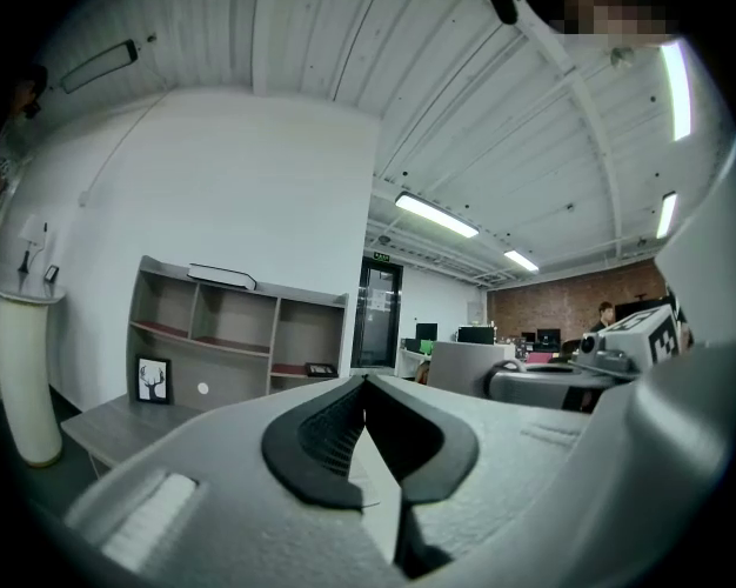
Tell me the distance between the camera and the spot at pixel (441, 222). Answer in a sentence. Relative to the camera, the spot at pixel (441, 222) sits at a depth of 193 cm.
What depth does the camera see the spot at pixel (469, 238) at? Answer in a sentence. From the viewpoint of this photo, the spot at pixel (469, 238) is 282 cm away.
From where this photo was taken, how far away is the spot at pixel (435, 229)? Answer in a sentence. The range from the camera to the spot at pixel (435, 229) is 278 cm.
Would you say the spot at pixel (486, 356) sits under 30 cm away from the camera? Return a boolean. True
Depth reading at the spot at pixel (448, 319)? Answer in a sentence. From where the picture was taken, the spot at pixel (448, 319) is about 423 cm away.
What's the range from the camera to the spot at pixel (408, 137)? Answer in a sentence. The distance between the lens and the spot at pixel (408, 137) is 135 cm.
